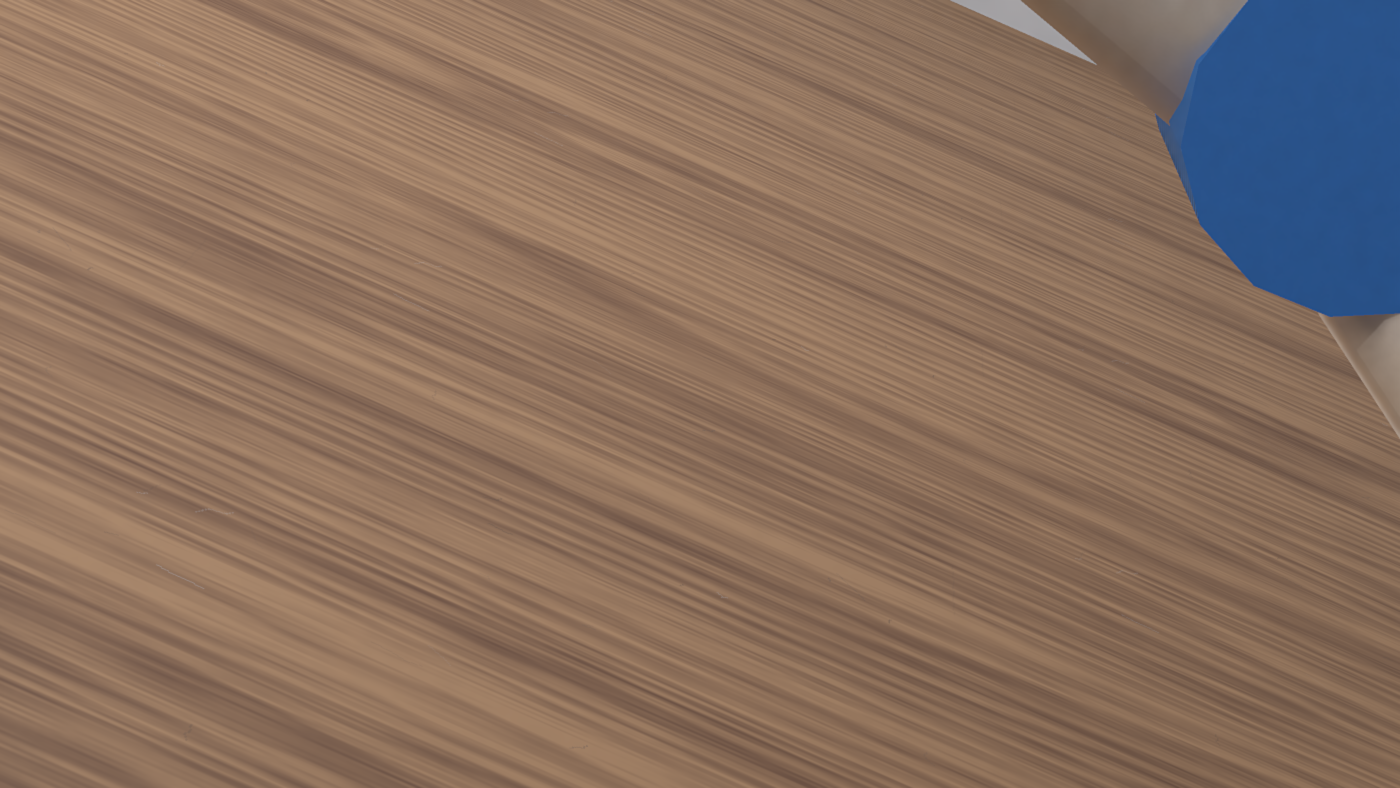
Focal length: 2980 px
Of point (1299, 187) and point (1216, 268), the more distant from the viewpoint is point (1216, 268).
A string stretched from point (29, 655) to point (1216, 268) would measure 119.0 cm.
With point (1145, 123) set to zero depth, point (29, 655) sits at -141.8 cm.
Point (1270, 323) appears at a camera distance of 181.8 cm.
